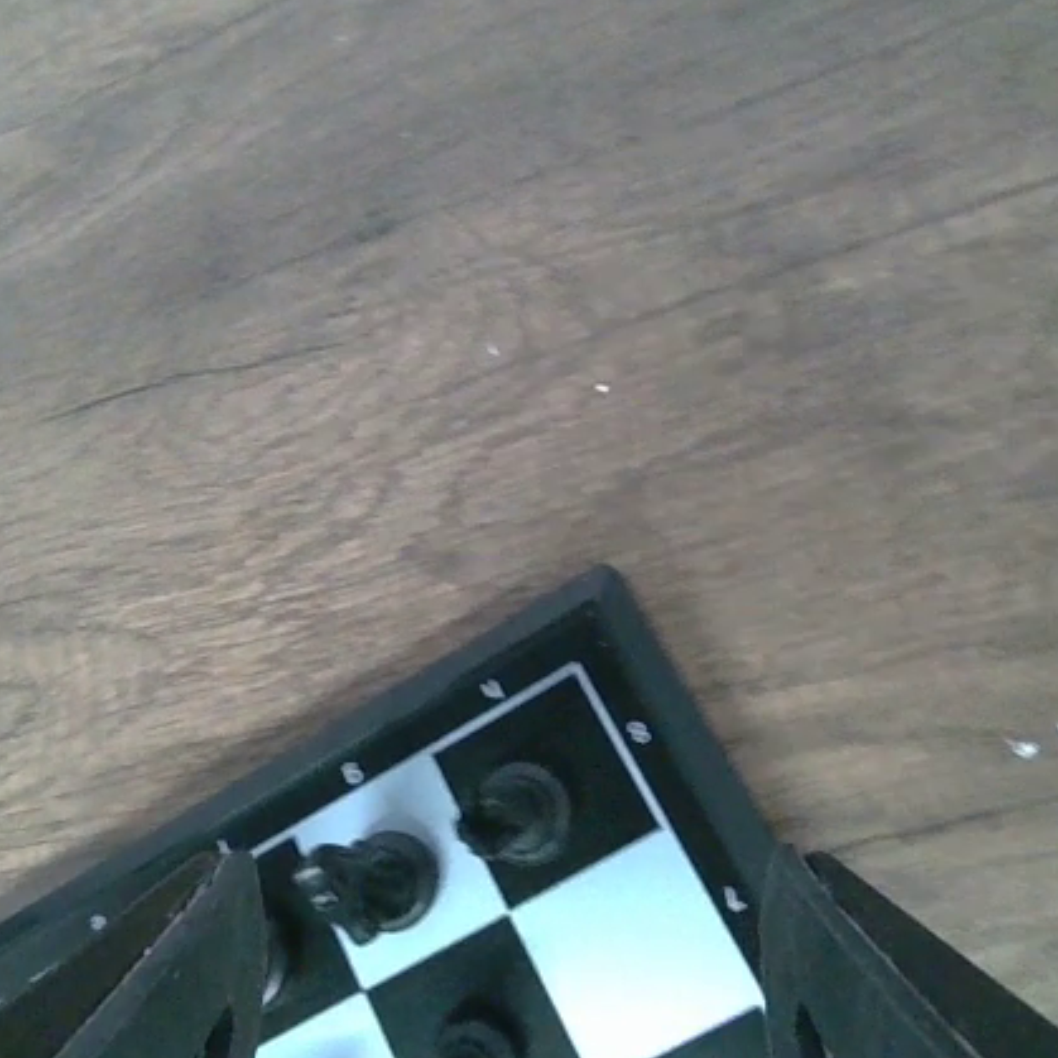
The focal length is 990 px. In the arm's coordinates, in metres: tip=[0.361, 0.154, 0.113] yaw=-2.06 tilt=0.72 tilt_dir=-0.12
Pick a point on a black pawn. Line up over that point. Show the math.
Black pawn: pixel (518, 814)
Where the gripper would land: (649, 857)
Gap right in the picture ~ -0.018 m
Gap up in the picture ~ 0.008 m
Picture right, in the arm's axes = (cos(yaw), sin(yaw)) = (cos(-2.06), sin(-2.06)) = (-0.470, -0.883)
Picture up, in the arm's axes = (-sin(yaw), cos(yaw)) = (0.883, -0.470)
Move = gap right * picture right + gap up * picture up = -0.018 * (-0.470, -0.883) + 0.008 * (0.883, -0.470) = (0.016, 0.012) m
New position = tip + move = (0.361, 0.154) + (0.016, 0.012) = (0.377, 0.166) m
Distance to move = sqrt(0.016**2 + 0.012**2) = 0.02000 m
Lined up already (within 0.02 m)? 0.02000 >= 0.02, so no
